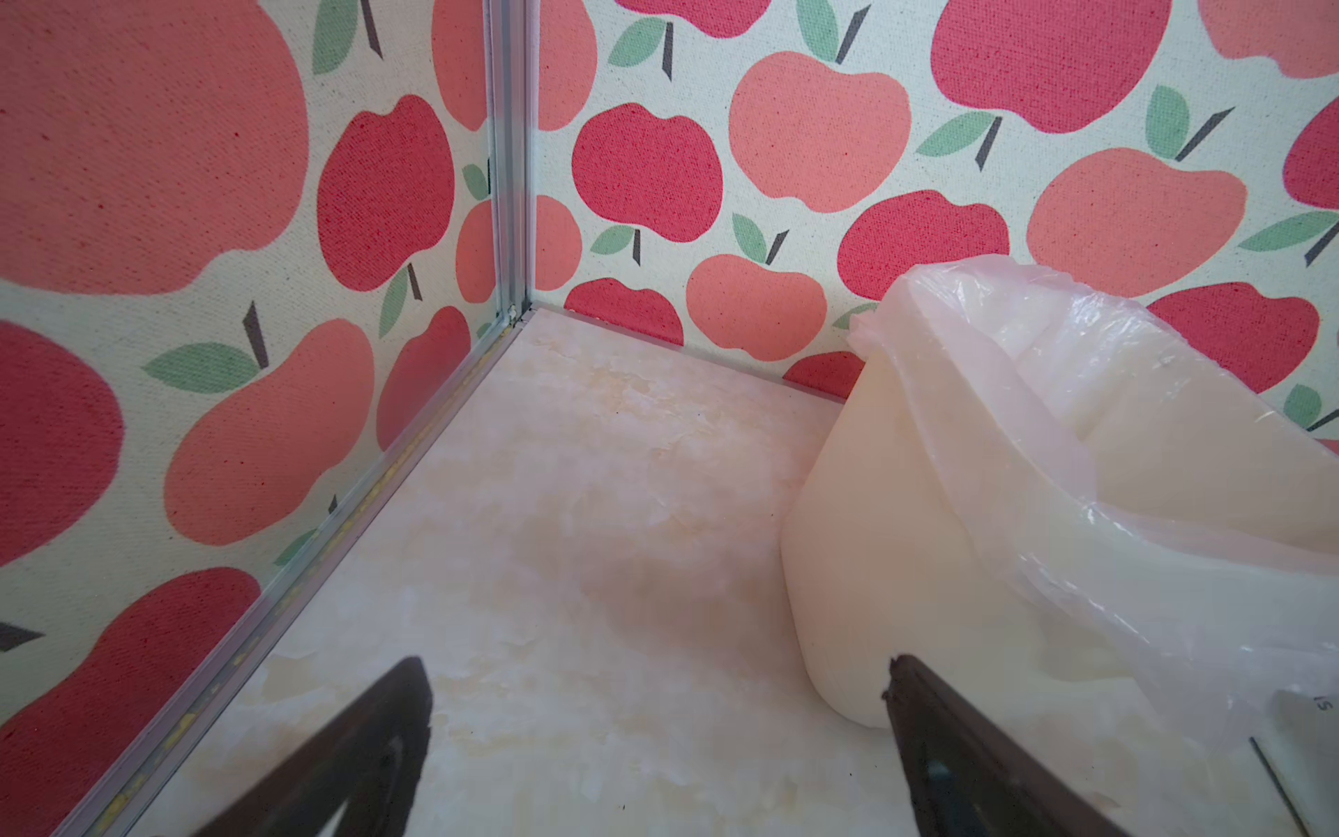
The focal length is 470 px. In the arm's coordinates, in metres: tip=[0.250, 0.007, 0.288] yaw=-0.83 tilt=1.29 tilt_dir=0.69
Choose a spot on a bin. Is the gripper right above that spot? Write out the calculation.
Bin: pixel (906, 544)
Where the gripper would land: below the picture
Offset right in the picture ≈ 0.161 m
Offset up in the picture ≈ 0.108 m
Picture right, in the arm's axes = (cos(yaw), sin(yaw)) = (cos(-0.83), sin(-0.83)) = (0.675, -0.738)
Picture up, in the arm's axes = (-sin(yaw), cos(yaw)) = (0.738, 0.675)
Move = offset right · picture right + offset up · picture up = 0.161 · (0.675, -0.738) + 0.108 · (0.738, 0.675) = (0.188, -0.046) m
Goal = tip + move = (0.250, 0.007) + (0.188, -0.046) = (0.438, -0.039) m
Length of the move = √(0.188² + (-0.046)²) = 0.194 m
Lined up (within 0.02 m)? 0.194 ≥ 0.02, so no
